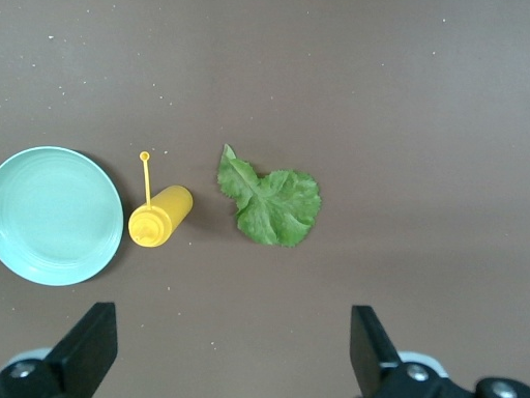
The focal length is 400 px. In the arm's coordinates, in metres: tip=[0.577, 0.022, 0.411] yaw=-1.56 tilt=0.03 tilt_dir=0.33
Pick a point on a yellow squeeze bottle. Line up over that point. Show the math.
Yellow squeeze bottle: pixel (155, 219)
Where the gripper would land: (256, 187)
Gap right in the picture: about -0.105 m
Gap up in the picture: about -0.015 m
Picture right, in the arm's axes = (cos(yaw), sin(yaw)) = (cos(-1.56), sin(-1.56)) = (0.011, -1.000)
Picture up, in the arm's axes = (-sin(yaw), cos(yaw)) = (1.000, 0.011)
Move = gap right * picture right + gap up * picture up = -0.105 * (0.011, -1.000) + (-0.015) * (1.000, 0.011) = (-0.016, 0.105) m
Target = tip + move = (0.577, 0.022) + (-0.016, 0.105) = (0.561, 0.127) m
Distance to move = sqrt((-0.016)^2 + 0.105^2) = 0.106 m
Lined up before the move (within 0.02 m)? 0.106 >= 0.02, so no
